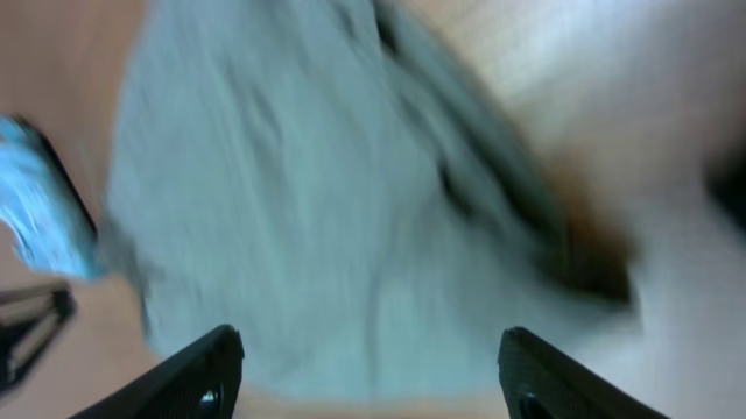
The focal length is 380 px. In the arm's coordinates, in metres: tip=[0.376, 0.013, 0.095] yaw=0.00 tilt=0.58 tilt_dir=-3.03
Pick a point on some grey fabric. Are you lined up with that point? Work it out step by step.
Grey fabric: at (315, 121)
Where the gripper would land: (496, 194)
Gap right in the image ≈ -0.111 m
Gap up in the image ≈ 0.016 m
Image right, in the arm's axes = (cos(yaw), sin(yaw)) = (cos(0.00), sin(0.00)) = (1.000, 0.000)
Image up, in the arm's axes = (-sin(yaw), cos(yaw)) = (0.000, 1.000)
Move = gap right × image right + gap up × image up = -0.111 × (1.000, 0.000) + 0.016 × (0.000, 1.000) = (-0.111, 0.016) m
Target = tip + move = (0.376, 0.013) + (-0.111, 0.016) = (0.265, 0.029) m
Length of the move = √((-0.111)² + 0.016²) = 0.112 m
Lined up (within 0.02 m)? 0.112 ≥ 0.02, so no
